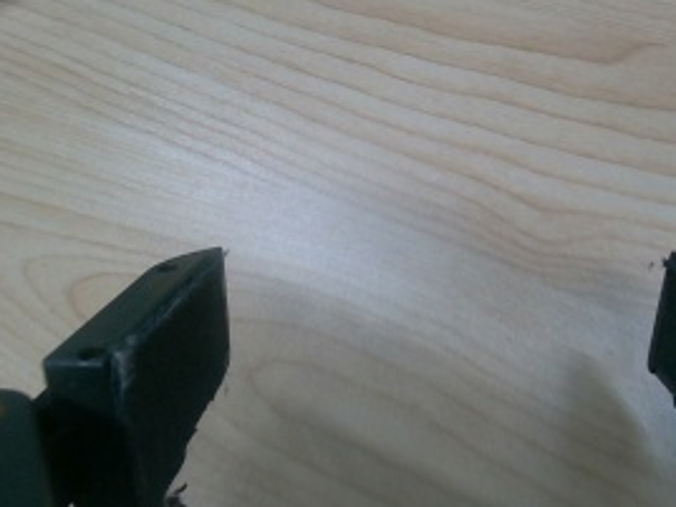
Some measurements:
The image puts the point at column 571, row 182 at a depth of 13 centimetres.
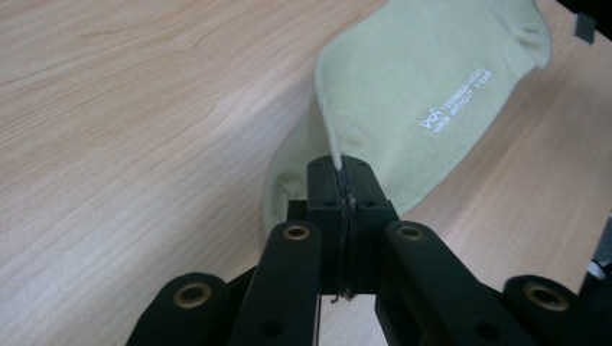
The image puts the cloth at column 361, row 92 at a depth of 13 centimetres.
